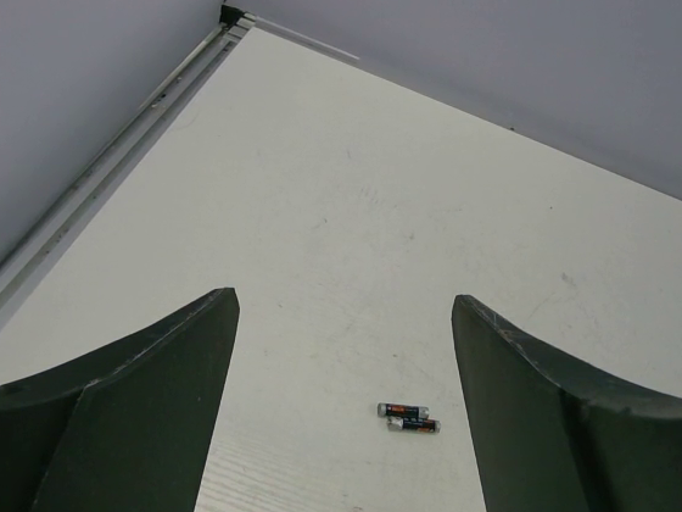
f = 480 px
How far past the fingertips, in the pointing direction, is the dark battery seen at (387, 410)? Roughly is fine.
The fingertips would draw level with the dark battery seen at (387, 410) after a forward move of 6 cm.
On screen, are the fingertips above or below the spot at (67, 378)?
In the photo, the fingertips are above the spot at (67, 378).
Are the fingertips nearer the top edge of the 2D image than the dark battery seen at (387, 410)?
Yes.
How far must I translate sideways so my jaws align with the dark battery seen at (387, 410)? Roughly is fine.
I need to move sideways to line up with the dark battery seen at (387, 410), and the move is 3 cm to the right.
